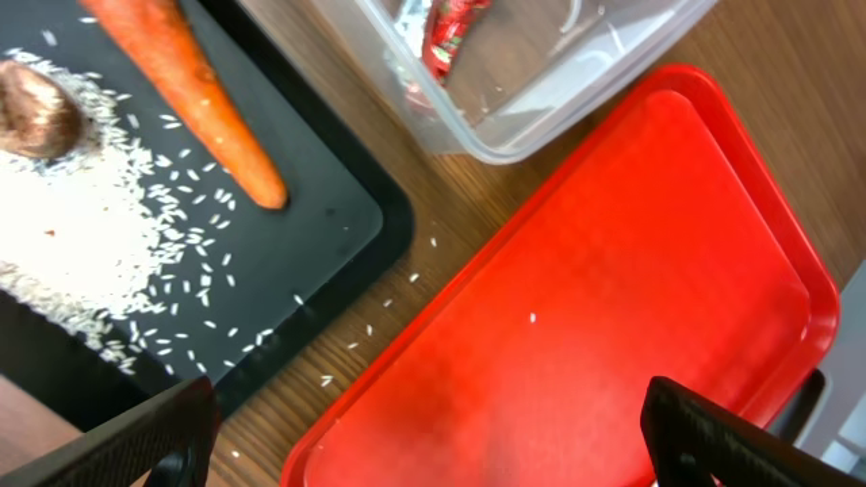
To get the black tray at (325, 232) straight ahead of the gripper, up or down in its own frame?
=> Move the gripper down.
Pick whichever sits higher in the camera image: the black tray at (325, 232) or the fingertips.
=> In the camera image, the black tray at (325, 232) appears higher than the fingertips.
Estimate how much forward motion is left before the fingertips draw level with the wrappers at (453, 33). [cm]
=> Approximately 21.1 cm.
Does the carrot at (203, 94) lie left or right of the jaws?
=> The answer is left.
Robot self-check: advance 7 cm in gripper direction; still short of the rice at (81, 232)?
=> yes
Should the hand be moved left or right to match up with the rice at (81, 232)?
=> Left, judging by the image.
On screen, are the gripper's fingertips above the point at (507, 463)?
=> Yes.
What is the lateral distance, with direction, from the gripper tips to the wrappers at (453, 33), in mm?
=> Around 12 mm to the right.
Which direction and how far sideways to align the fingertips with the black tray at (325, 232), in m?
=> It comes to 0.063 m to the left.
